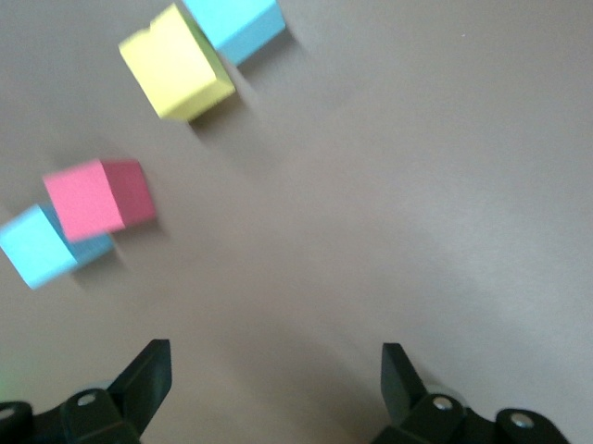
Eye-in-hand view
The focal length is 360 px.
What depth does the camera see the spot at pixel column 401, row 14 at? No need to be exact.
12 inches
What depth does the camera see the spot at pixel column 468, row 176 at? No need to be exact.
13 inches
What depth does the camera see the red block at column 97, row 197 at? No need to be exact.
13 inches
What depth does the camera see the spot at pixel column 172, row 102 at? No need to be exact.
12 inches
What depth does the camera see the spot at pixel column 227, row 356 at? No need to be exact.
16 inches
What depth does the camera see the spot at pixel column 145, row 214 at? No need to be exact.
14 inches
